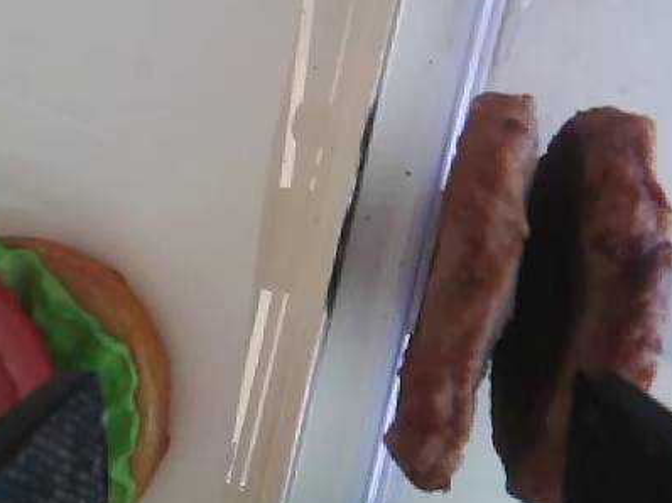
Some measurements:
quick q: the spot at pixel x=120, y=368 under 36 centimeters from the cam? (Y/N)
Y.
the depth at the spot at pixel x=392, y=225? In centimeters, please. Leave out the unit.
24.1
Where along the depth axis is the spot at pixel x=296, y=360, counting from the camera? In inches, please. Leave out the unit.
9.7
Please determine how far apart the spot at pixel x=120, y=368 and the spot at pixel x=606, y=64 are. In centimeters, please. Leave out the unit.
15.9
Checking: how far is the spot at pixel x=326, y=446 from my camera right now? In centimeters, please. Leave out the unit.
25.1
